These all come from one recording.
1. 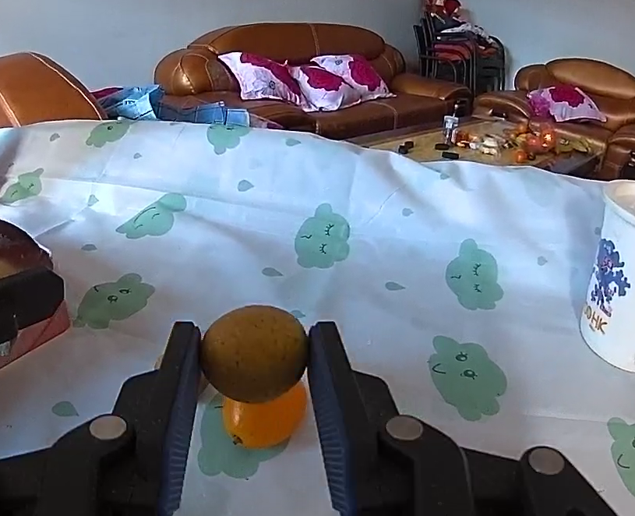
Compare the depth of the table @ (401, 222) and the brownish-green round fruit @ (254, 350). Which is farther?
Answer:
Between the table @ (401, 222) and the brownish-green round fruit @ (254, 350), the greater distance from the camera belongs to the table.
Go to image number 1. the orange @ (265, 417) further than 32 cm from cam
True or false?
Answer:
False.
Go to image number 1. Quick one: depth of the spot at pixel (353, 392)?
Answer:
The spot at pixel (353, 392) sits 9.4 cm from the camera.
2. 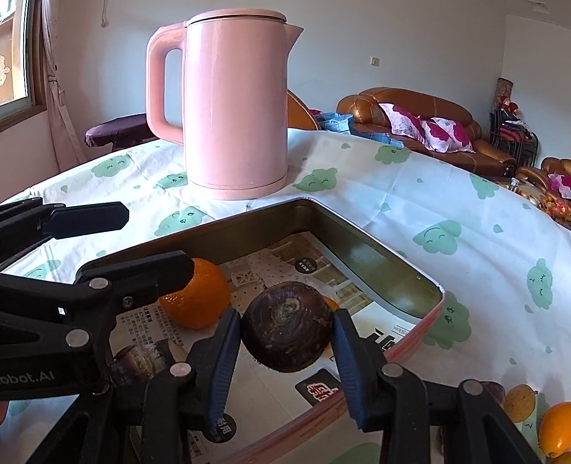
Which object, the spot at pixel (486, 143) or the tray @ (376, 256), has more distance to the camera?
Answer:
Checking the spot at pixel (486, 143) against the tray @ (376, 256), the farther from the camera turns out to be the spot at pixel (486, 143).
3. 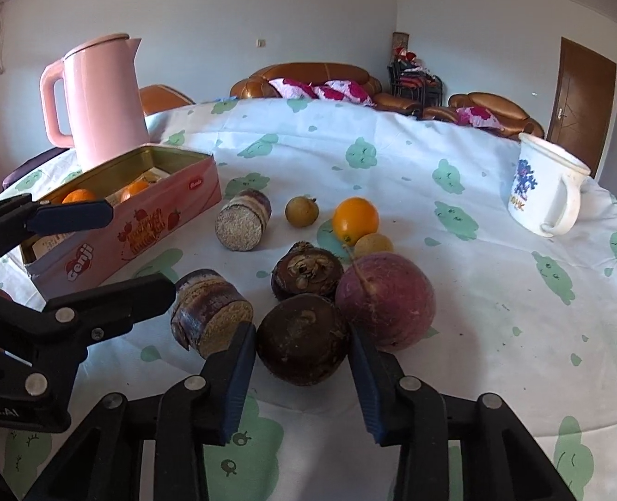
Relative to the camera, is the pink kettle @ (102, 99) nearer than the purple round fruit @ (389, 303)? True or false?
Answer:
False.
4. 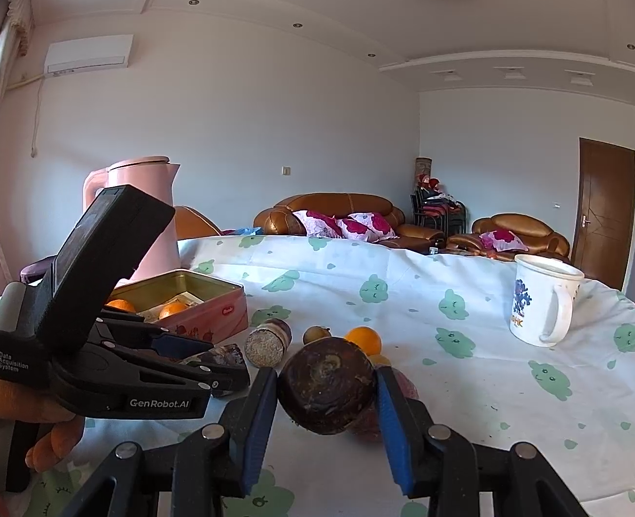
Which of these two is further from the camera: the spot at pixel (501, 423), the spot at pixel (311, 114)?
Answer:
Ranking the spot at pixel (501, 423) and the spot at pixel (311, 114) by depth, the farther comes out as the spot at pixel (311, 114).
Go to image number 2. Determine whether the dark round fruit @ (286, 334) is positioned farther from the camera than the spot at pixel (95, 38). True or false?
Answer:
False.
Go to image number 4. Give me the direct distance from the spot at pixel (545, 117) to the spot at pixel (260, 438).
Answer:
As the crow flies, the spot at pixel (545, 117) to the spot at pixel (260, 438) is 466.1 cm.
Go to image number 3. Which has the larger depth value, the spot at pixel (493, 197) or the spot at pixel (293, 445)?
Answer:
Between the spot at pixel (493, 197) and the spot at pixel (293, 445), the greater distance from the camera belongs to the spot at pixel (493, 197).
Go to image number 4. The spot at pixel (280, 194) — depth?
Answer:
Seen from the camera, the spot at pixel (280, 194) lies at a depth of 308.6 cm.
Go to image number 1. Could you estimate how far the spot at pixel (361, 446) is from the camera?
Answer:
The camera is separated from the spot at pixel (361, 446) by 7.9 cm.
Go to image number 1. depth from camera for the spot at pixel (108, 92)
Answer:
From where the picture was taken, the spot at pixel (108, 92) is about 187.8 cm away.
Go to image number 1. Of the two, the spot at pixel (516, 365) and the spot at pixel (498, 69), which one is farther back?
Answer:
Measured from the camera, the farther of the spot at pixel (516, 365) and the spot at pixel (498, 69) is the spot at pixel (498, 69).
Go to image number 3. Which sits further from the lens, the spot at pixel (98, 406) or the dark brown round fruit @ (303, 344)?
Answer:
When the dark brown round fruit @ (303, 344) and the spot at pixel (98, 406) are compared by camera distance, the farther is the dark brown round fruit @ (303, 344).
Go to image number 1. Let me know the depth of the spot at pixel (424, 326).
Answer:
The distance between the lens and the spot at pixel (424, 326) is 28.9 cm.
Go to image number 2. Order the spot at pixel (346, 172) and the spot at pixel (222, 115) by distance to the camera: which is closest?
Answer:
Comparing how far the spot at pixel (346, 172) and the spot at pixel (222, 115) are from the camera, the nearer is the spot at pixel (222, 115).
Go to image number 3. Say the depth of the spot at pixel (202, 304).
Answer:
Relative to the camera, the spot at pixel (202, 304) sits at a depth of 12.2 cm.
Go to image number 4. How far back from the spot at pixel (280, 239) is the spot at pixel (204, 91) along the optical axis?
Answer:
The spot at pixel (204, 91) is farther from the camera than the spot at pixel (280, 239) by 180.7 cm.
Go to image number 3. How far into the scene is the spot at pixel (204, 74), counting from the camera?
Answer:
Measured from the camera, the spot at pixel (204, 74) is 214.7 cm away.
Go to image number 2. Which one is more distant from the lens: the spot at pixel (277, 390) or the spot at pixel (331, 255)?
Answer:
When the spot at pixel (277, 390) and the spot at pixel (331, 255) are compared by camera distance, the farther is the spot at pixel (331, 255).
